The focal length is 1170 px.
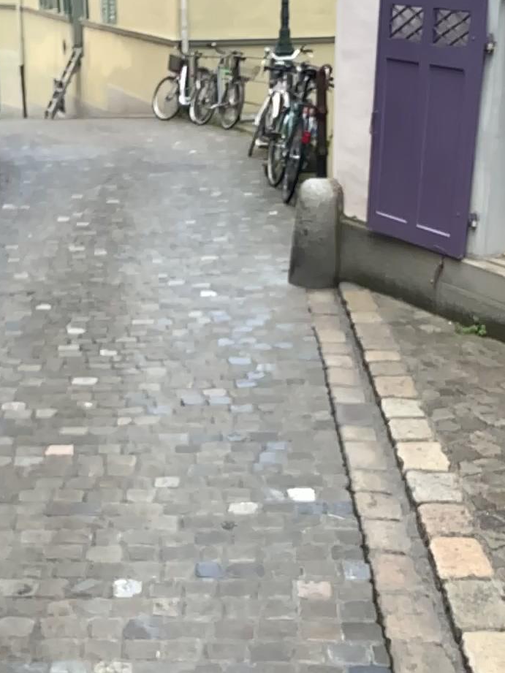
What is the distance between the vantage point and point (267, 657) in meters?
2.75

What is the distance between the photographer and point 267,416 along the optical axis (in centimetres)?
434

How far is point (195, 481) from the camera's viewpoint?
3732 mm

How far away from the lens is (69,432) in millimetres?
4140

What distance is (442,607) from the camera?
293 cm

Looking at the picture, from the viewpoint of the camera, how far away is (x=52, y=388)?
4.62m

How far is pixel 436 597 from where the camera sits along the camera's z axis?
2978 millimetres

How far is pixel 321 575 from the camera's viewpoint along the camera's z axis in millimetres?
3150
